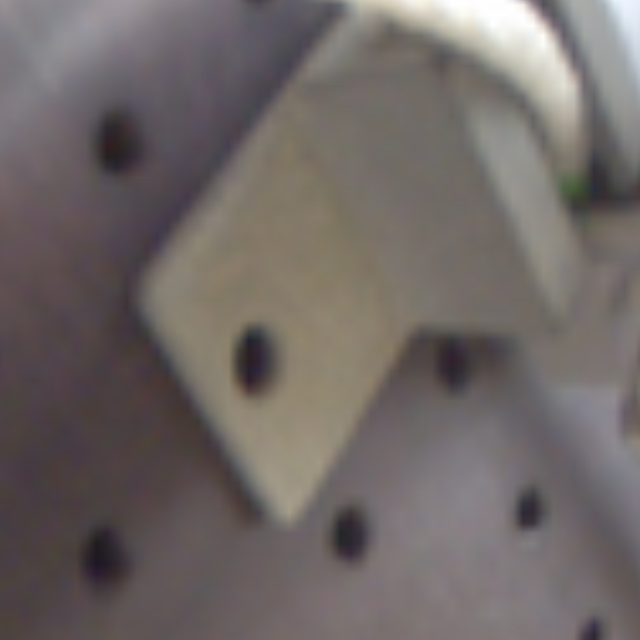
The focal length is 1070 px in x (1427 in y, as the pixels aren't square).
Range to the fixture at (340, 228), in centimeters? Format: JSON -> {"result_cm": 13.0}
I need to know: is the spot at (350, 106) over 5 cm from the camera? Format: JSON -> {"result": true}
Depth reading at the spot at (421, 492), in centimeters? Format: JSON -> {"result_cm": 14.4}
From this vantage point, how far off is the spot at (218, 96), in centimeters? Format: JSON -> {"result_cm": 12.3}
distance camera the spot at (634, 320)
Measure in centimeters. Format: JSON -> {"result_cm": 11.3}
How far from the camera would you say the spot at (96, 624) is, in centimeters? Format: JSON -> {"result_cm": 11.6}
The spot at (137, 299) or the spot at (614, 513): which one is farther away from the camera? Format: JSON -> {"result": "spot at (614, 513)"}
